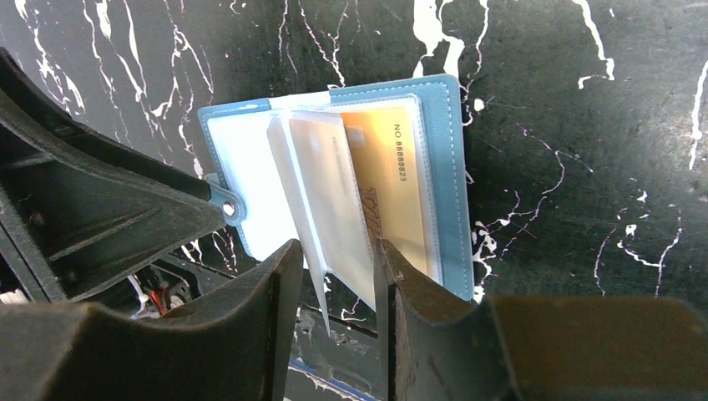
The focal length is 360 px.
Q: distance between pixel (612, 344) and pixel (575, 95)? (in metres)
0.120 m.
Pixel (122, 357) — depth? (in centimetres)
4.0 cm.
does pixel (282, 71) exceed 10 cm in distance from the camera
Yes.
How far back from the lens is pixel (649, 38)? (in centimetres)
11.0 cm.
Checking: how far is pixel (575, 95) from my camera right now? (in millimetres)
125 mm.
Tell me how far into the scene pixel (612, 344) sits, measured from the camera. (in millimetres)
31 mm.
